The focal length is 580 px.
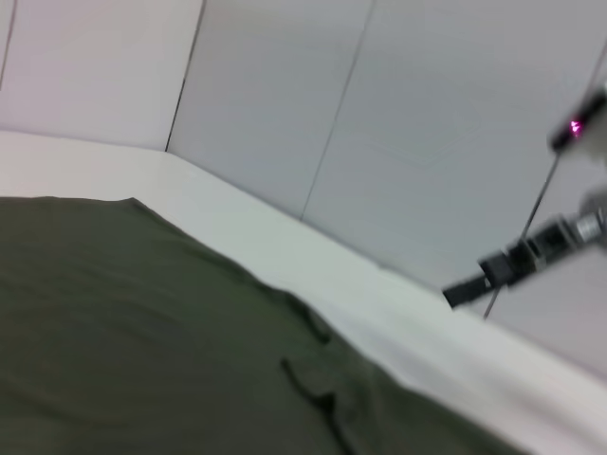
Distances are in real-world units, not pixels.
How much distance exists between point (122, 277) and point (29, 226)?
0.421 ft

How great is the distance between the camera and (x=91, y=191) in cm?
80.4

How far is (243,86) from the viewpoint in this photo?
3.594ft

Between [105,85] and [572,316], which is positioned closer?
[572,316]

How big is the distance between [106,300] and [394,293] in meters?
0.444

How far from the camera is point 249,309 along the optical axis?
1.989 feet

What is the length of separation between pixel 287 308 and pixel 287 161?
0.467m

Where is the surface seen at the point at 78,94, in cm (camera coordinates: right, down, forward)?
(-37.9, -23.8, 101.2)

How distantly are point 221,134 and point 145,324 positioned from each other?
2.249 ft

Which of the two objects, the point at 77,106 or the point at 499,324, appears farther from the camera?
the point at 77,106

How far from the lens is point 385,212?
95.4 cm

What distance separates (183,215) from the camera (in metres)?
0.842

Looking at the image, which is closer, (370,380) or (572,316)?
(370,380)

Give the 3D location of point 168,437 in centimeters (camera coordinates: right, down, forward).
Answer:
(-8.3, 13.3, 37.6)

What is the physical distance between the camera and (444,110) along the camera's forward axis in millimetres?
888

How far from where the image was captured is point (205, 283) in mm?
630

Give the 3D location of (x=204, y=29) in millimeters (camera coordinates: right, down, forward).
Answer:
(-180, -393, 1133)

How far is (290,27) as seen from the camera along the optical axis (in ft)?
3.376

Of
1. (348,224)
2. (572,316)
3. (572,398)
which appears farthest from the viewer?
(348,224)

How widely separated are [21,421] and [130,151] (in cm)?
82.2

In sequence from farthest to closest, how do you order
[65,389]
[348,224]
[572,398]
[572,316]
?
[348,224]
[572,316]
[572,398]
[65,389]

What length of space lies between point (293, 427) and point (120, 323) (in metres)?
0.172

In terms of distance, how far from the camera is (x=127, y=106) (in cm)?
109.5
